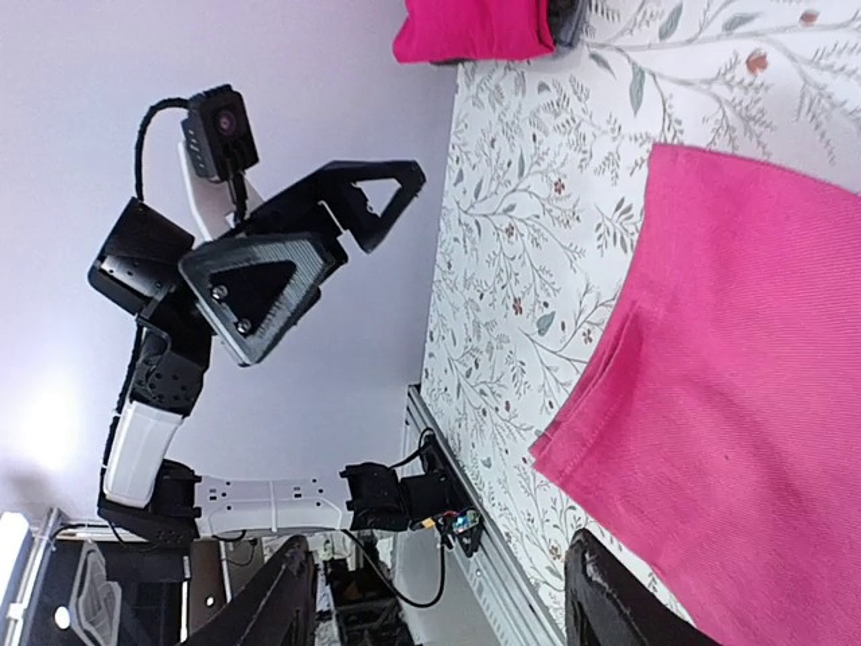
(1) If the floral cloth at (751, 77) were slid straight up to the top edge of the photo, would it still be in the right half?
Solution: Yes
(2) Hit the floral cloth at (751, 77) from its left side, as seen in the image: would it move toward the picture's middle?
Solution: No
